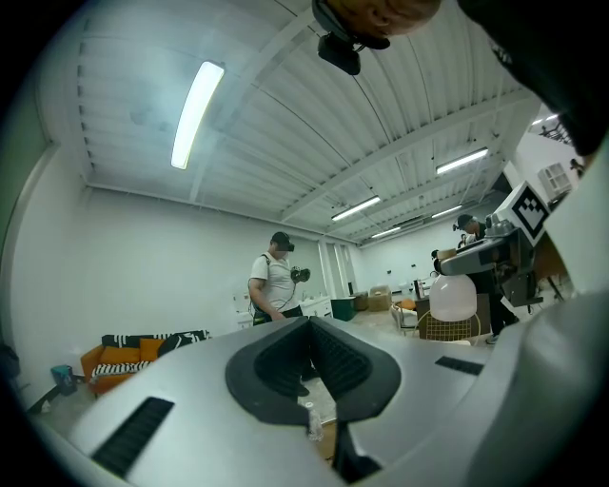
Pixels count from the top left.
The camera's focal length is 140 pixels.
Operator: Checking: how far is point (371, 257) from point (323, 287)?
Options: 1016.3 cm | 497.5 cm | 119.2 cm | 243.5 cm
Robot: 243.5 cm
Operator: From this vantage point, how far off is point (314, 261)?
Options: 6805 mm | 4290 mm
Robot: 4290 mm
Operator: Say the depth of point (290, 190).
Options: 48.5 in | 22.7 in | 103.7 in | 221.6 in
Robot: 103.7 in
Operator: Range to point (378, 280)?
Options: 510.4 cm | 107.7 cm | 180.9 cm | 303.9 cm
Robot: 510.4 cm
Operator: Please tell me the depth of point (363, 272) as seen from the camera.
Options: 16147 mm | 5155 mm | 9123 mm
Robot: 5155 mm
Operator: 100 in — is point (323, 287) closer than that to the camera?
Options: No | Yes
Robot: No
